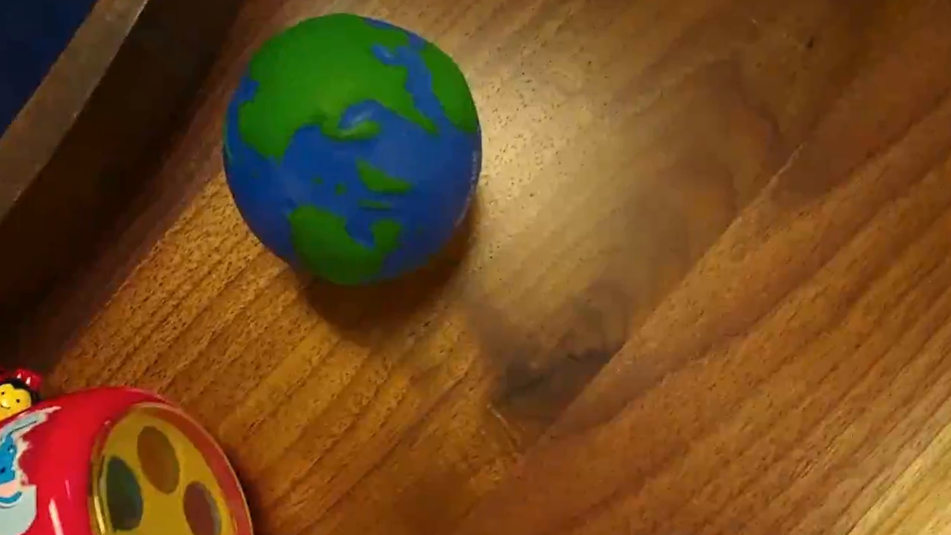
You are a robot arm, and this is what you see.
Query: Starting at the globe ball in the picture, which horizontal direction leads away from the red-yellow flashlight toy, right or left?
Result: Right
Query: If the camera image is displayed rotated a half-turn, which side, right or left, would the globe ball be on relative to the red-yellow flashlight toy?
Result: Left
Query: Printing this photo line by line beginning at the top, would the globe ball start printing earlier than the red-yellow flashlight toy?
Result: Yes
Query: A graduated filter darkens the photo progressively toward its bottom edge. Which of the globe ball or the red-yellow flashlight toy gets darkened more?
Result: The red-yellow flashlight toy
